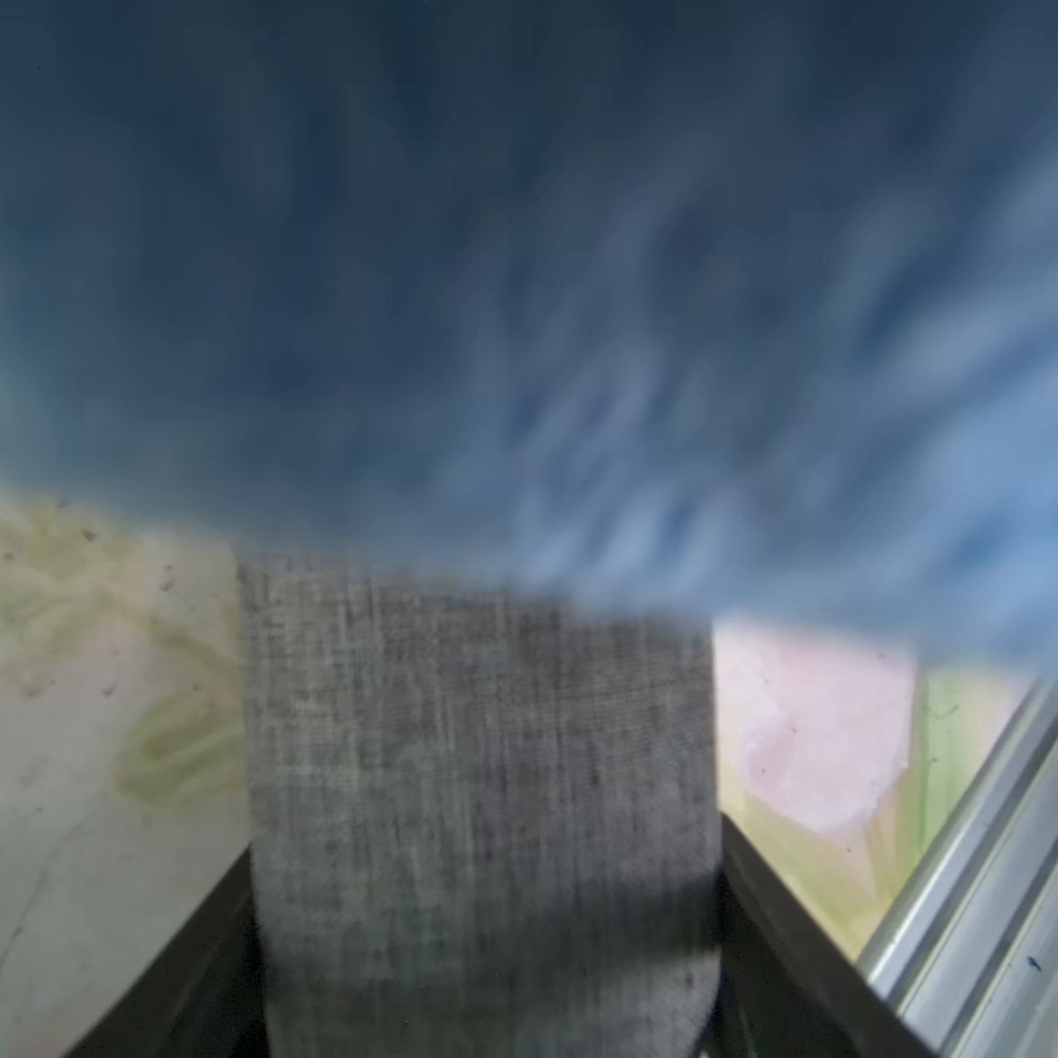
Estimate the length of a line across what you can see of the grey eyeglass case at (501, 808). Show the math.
Physical size: about 5.7 cm
Edge pixels: (250, 808), (718, 808)
Apparent size = 718 - 250 = 468 px
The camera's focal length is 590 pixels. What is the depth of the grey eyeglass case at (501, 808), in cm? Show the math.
Distance = focal length * physical size / apparent size = 590 * 5.7 / 468 = 7.2 cm
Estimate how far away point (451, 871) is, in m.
0.07
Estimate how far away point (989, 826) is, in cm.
17.6
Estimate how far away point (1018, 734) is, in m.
0.18
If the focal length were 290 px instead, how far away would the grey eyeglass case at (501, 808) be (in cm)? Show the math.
Distance = focal length * physical size / apparent size = 290 * 5.7 / 468 = 3.5 cm
